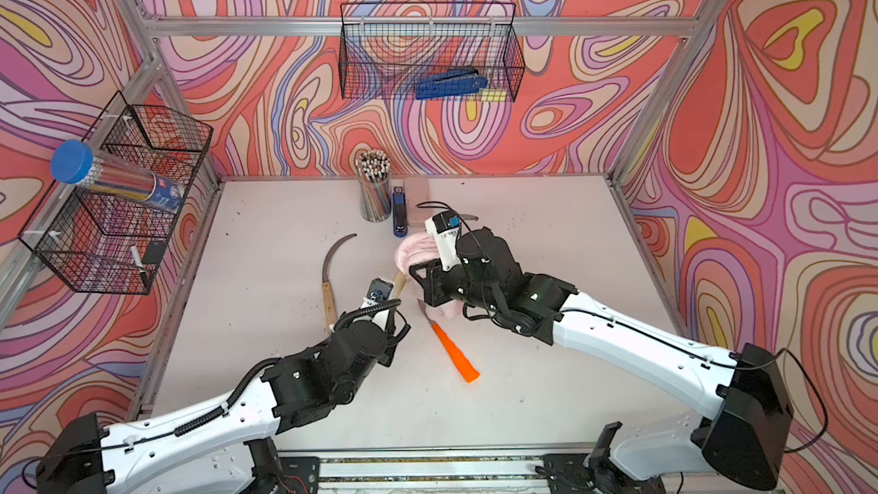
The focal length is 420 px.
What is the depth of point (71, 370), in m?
0.729
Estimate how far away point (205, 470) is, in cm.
56.8
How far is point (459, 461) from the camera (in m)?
0.777
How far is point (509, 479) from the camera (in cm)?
76.2
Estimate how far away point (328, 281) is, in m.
1.003
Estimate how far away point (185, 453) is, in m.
0.458
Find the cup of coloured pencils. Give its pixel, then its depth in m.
(375, 195), 1.051 m
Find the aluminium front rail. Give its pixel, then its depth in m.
(306, 479), 0.743 m
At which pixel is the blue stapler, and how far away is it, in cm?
(399, 198), 114.0 cm
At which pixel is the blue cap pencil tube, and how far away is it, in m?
(150, 185), 0.742 m
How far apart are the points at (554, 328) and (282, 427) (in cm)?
36.1
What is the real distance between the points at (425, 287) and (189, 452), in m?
0.404
